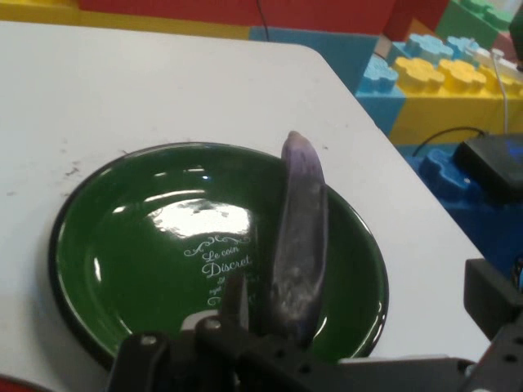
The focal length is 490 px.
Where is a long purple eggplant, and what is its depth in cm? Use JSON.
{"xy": [292, 293], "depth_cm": 30.8}
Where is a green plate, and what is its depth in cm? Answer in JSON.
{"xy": [149, 236], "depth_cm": 36.0}
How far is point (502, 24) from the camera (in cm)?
191.3
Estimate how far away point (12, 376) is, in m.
0.264
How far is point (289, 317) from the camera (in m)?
0.299
